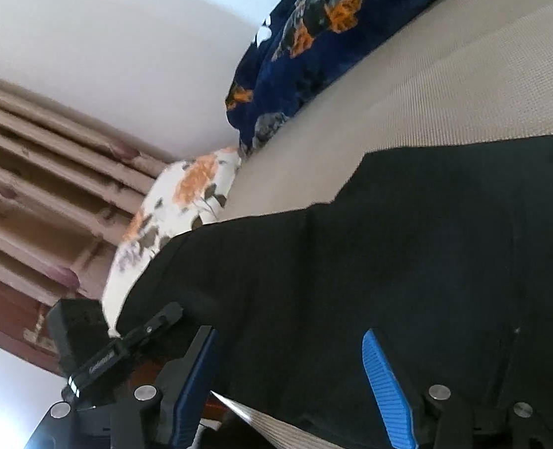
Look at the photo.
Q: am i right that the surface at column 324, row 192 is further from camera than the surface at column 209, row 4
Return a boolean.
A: false
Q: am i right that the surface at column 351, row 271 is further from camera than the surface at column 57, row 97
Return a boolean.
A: false
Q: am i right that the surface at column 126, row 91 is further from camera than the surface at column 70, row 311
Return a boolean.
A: true
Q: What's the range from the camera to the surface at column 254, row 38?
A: I'd estimate 61.6 cm.
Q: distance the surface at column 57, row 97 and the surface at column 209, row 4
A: Around 82.3 cm.
